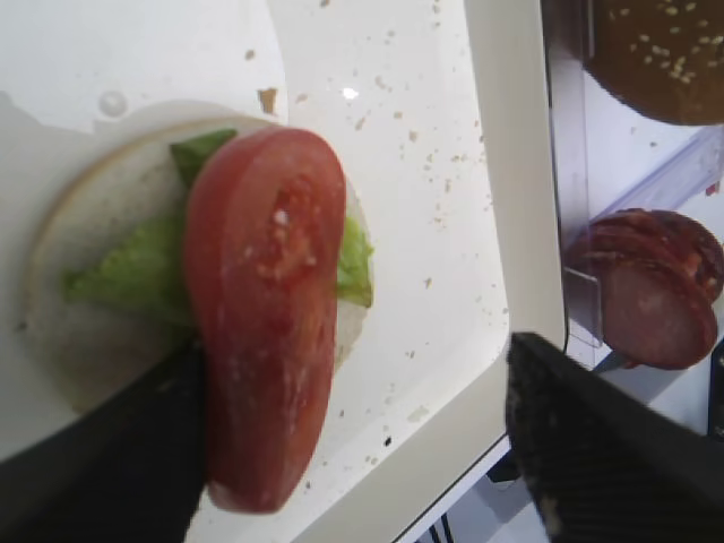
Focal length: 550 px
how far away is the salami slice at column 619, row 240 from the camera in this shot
23.1 centimetres

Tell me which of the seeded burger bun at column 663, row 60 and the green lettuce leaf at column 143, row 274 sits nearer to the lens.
the green lettuce leaf

